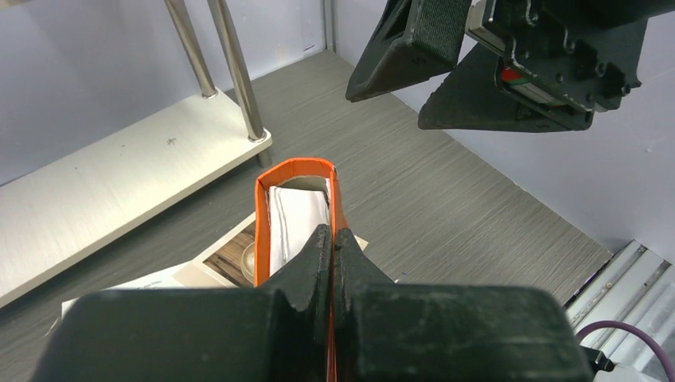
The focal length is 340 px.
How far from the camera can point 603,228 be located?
50.2 centimetres

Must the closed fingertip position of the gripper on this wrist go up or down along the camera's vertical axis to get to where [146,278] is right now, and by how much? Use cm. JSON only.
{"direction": "down", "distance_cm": 8.8}

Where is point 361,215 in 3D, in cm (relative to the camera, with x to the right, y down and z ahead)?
(3.8, 3.4, 53.4)

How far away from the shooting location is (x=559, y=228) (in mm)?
505

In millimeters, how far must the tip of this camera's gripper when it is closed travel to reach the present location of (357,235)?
360

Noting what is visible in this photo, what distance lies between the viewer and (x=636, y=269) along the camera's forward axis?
459mm

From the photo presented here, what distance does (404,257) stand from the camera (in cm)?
48.8

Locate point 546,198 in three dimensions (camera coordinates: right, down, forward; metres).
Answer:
(0.329, 0.008, 0.537)

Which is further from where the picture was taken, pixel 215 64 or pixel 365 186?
pixel 215 64

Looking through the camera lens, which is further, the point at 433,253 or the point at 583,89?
the point at 433,253

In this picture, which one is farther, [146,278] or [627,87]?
[146,278]

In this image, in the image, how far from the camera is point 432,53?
0.365 ft

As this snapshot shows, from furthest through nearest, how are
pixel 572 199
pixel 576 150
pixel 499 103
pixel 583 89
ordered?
pixel 572 199 → pixel 576 150 → pixel 499 103 → pixel 583 89

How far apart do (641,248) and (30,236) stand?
2.747 feet

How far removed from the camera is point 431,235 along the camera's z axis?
0.51 meters

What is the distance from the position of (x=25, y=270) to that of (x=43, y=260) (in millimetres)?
20

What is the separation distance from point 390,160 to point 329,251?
504 mm

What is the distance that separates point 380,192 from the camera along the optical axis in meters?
0.56

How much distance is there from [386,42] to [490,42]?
54mm

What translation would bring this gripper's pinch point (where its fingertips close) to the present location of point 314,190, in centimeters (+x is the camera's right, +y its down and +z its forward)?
(-0.9, -1.9, 1.6)

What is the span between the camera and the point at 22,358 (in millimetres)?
423

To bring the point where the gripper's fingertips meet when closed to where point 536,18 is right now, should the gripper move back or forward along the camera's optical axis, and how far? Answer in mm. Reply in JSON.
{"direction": "back", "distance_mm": 49}

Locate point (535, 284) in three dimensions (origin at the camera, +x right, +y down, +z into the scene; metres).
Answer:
(0.264, 0.122, 0.454)

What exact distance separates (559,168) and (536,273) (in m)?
0.17

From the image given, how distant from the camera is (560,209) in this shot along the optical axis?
525 millimetres

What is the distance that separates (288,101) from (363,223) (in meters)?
0.34

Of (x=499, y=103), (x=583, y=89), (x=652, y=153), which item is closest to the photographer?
(x=583, y=89)
